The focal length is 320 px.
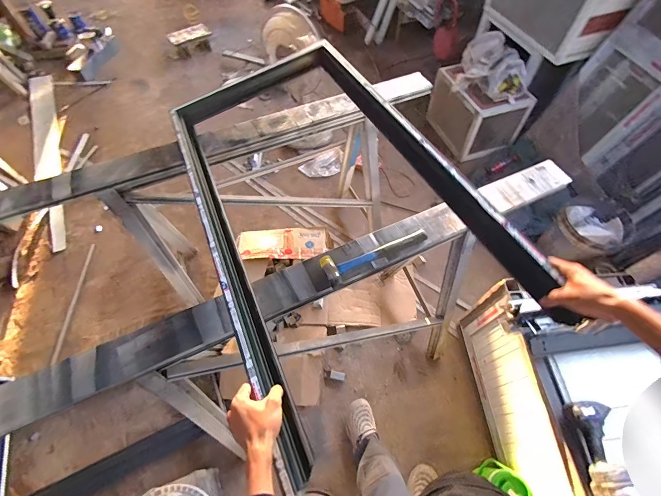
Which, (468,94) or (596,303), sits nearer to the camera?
(596,303)

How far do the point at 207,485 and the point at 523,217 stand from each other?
1864 mm

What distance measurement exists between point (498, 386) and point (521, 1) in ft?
5.854

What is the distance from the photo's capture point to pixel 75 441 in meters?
1.389

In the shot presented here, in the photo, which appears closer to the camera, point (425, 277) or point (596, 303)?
point (596, 303)

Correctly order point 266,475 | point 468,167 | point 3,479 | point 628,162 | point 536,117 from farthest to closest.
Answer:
1. point 468,167
2. point 536,117
3. point 628,162
4. point 3,479
5. point 266,475

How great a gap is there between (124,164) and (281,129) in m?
0.504

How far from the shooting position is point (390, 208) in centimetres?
196.8

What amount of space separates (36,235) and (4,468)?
3.786 feet

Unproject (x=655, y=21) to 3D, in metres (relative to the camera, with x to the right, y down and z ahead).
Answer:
(1.316, -0.915, 1.282)

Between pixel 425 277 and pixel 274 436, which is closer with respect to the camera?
pixel 274 436

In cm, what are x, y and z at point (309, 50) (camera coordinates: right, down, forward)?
(-6.8, -65.4, 109.8)

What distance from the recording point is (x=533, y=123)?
1811mm

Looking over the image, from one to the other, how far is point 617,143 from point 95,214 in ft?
9.019

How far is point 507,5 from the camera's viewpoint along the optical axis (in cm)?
164.0

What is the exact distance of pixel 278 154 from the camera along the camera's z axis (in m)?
2.144

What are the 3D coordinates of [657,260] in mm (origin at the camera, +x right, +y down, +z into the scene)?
(1663, 65, 1583)

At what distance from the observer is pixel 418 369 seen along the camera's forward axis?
145.4 centimetres

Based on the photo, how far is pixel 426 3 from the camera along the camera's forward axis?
90.84 inches

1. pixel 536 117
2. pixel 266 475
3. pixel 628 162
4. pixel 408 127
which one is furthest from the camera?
pixel 536 117

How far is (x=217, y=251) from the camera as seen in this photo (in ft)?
2.510

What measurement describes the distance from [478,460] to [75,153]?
2844mm

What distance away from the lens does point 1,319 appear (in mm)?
1727
